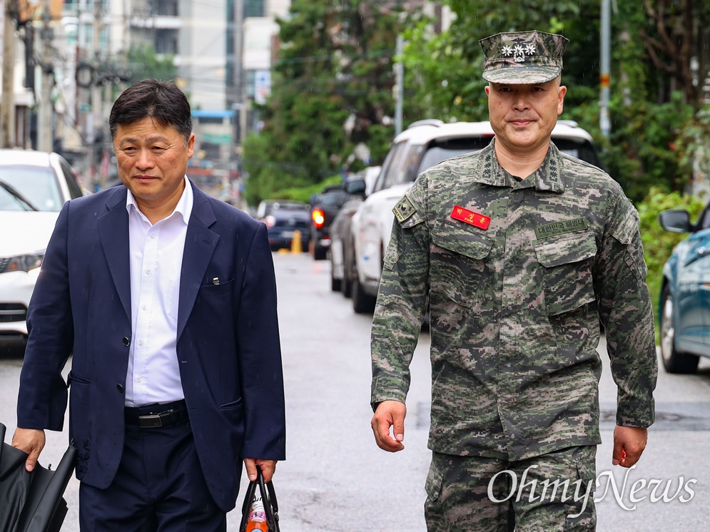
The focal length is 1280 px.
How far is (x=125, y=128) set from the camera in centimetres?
372

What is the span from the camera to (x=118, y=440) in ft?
11.9

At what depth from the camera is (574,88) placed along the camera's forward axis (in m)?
22.8

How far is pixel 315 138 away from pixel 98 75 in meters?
10.6

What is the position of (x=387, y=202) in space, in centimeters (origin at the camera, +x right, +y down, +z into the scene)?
(31, -61, 1230)

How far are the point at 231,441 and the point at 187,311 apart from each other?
1.33 feet

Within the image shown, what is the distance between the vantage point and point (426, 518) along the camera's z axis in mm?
3832

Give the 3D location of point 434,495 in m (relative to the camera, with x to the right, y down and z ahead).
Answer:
(0.23, 0.67, 3.78)

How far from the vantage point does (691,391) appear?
31.3 ft

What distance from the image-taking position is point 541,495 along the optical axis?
3.61 metres

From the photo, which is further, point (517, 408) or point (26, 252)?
point (26, 252)

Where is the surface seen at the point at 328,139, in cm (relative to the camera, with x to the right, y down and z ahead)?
(-115, -553, 5606)

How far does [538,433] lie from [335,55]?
53124 mm

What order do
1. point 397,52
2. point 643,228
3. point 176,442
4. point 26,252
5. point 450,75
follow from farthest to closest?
point 397,52 → point 450,75 → point 643,228 → point 26,252 → point 176,442

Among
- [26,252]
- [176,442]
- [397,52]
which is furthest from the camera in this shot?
[397,52]

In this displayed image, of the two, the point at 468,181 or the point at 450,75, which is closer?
the point at 468,181

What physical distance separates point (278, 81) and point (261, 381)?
55933mm

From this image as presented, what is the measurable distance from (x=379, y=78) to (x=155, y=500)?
5213 cm

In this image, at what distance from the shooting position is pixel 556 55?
3881 millimetres

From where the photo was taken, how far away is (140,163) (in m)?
3.70

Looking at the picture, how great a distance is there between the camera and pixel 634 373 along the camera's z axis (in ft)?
12.7

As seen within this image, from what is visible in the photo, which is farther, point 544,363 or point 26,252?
point 26,252

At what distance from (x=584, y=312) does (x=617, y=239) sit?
24cm
